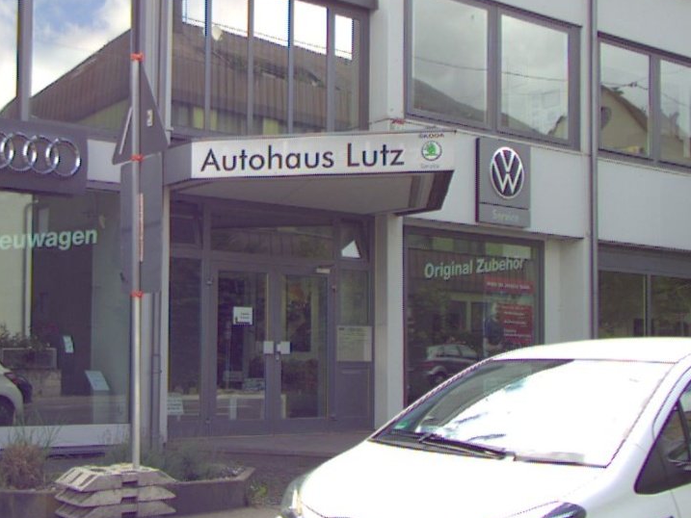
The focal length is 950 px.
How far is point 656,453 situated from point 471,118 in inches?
431

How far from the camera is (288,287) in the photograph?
18.7m

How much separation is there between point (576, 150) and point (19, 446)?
11525mm

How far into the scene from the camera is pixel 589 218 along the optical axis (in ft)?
54.5

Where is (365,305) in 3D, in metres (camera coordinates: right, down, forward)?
(0.23, 0.62, 13.40)

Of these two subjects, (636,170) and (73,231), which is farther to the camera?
(636,170)

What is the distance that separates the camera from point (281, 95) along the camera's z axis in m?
12.8

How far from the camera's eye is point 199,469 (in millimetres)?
7815

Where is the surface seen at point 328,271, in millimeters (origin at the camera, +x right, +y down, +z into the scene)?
(-280, 176, 13018)

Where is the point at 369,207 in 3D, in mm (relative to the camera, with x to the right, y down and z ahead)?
(272, -676, 13555)

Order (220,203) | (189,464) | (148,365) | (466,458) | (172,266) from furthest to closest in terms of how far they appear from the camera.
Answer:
(172,266), (220,203), (148,365), (189,464), (466,458)

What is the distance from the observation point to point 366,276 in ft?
44.2

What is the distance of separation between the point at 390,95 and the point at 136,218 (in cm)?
727

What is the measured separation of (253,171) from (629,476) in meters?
7.20

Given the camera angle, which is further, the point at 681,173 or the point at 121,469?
the point at 681,173

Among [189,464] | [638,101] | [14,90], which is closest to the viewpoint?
[189,464]

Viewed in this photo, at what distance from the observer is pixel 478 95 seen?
15072mm

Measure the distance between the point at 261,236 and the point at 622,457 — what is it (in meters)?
10.9

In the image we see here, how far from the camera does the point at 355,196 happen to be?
507 inches

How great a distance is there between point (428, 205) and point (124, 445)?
7.79 m

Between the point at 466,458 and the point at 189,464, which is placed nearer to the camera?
the point at 466,458

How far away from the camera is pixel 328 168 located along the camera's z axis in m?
10.8

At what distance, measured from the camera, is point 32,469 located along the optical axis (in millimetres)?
7410
